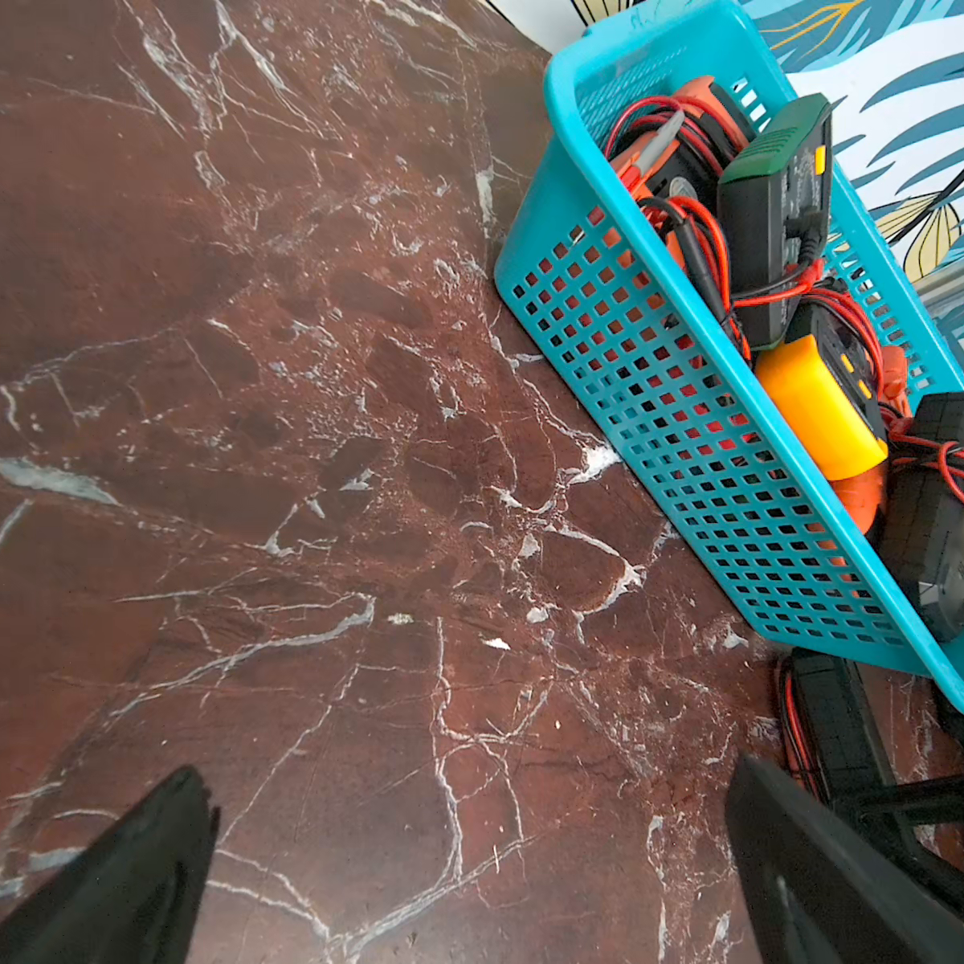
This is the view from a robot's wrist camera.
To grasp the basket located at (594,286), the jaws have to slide right.
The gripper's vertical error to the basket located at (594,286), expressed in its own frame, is 49mm up.
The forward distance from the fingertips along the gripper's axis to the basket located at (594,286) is 201mm.
